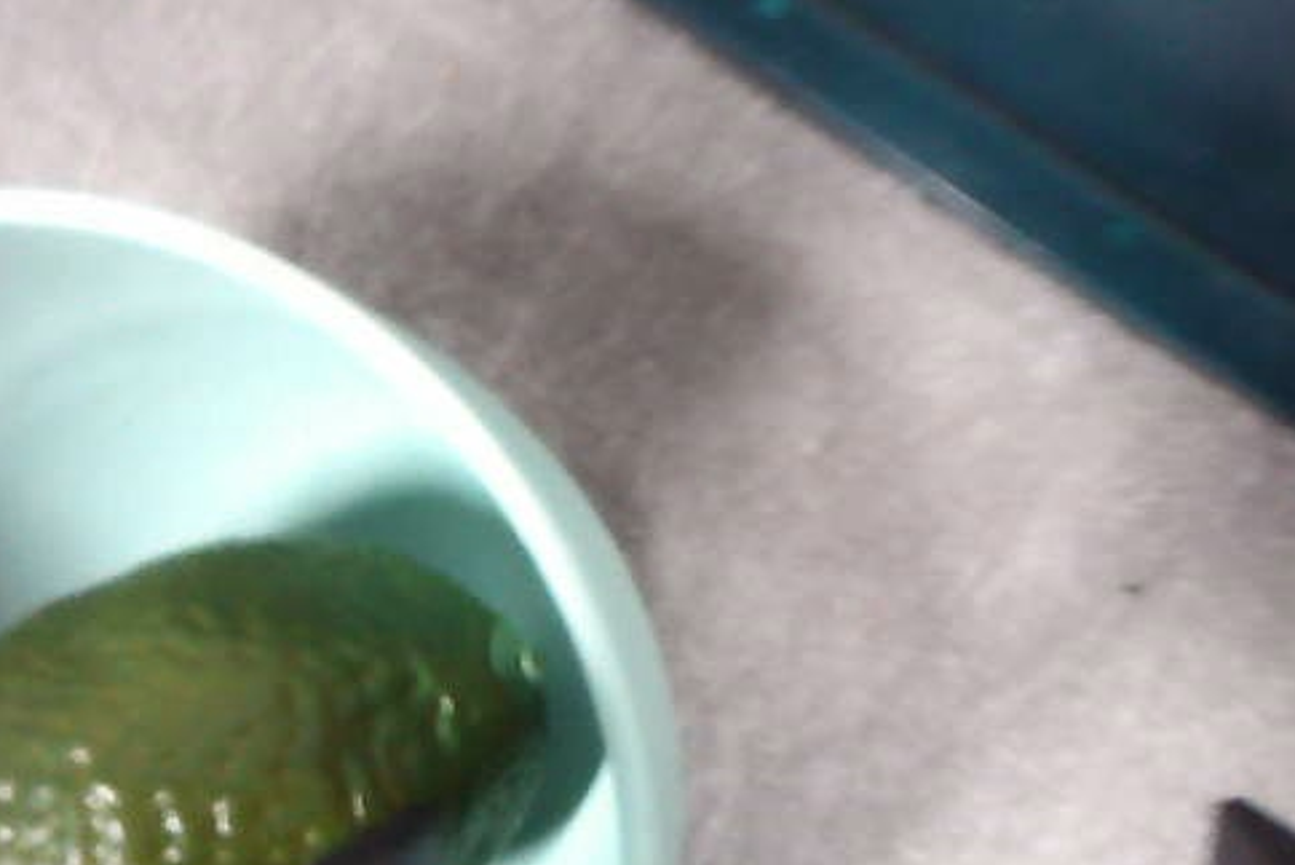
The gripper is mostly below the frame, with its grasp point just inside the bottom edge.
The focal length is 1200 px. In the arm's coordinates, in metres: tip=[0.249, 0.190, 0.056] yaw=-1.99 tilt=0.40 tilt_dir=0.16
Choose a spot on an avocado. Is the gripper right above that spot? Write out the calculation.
Avocado: pixel (191, 745)
Spot straight below the gripper: (886, 771)
Error right in the image: about -0.053 m
Error up in the image: about 0.011 m
Image right, in the arm's axes = (cos(yaw), sin(yaw)) = (cos(-1.99), sin(-1.99)) = (-0.407, -0.913)
Image up, in the arm's axes = (-sin(yaw), cos(yaw)) = (0.913, -0.407)
Move = error right * image right + error up * image up = -0.053 * (-0.407, -0.913) + 0.011 * (0.913, -0.407) = (0.032, 0.044) m
New position = tip + move = (0.249, 0.190) + (0.032, 0.044) = (0.281, 0.234) m
Distance to move = sqrt(0.032^2 + 0.044^2) = 0.054 m
Lined up (within 0.02 m)? 0.054 >= 0.02, so no
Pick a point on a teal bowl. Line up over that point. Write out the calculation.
Teal bowl: pixel (619, 665)
Spot straight below the gripper: (886, 771)
Error right in the image: about -0.013 m
Error up in the image: about 0.020 m
Image right, in the arm's axes = (cos(yaw), sin(yaw)) = (cos(-1.99), sin(-1.99)) = (-0.407, -0.913)
Image up, in the arm's axes = (-sin(yaw), cos(yaw)) = (0.913, -0.407)
Move = error right * image right + error up * image up = -0.013 * (-0.407, -0.913) + 0.020 * (0.913, -0.407) = (0.024, 0.004) m
New position = tip + move = (0.249, 0.190) + (0.024, 0.004) = (0.273, 0.194) m
Distance to move = sqrt(0.024^2 + 0.004^2) = 0.024 m
Already lined up (within 0.02 m)? 0.024 >= 0.02, so no
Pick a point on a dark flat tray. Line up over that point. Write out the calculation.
Dark flat tray: pixel (1232, 73)
Spot straight below the gripper: (886, 771)
Error right in the image: about 0.039 m
Error up in the image: about 0.083 m
Image right, in the arm's axes = (cos(yaw), sin(yaw)) = (cos(-1.99), sin(-1.99)) = (-0.407, -0.913)
Image up, in the arm's axes = (-sin(yaw), cos(yaw)) = (0.913, -0.407)
Move = error right * image right + error up * image up = 0.039 * (-0.407, -0.913) + 0.083 * (0.913, -0.407) = (0.060, -0.069) m
New position = tip + move = (0.249, 0.190) + (0.060, -0.069) = (0.309, 0.121) m
Distance to move = sqrt(0.060^2 + (-0.069)^2) = 0.091 m
Already lined up (within 0.02 m)? 0.091 >= 0.02, so no
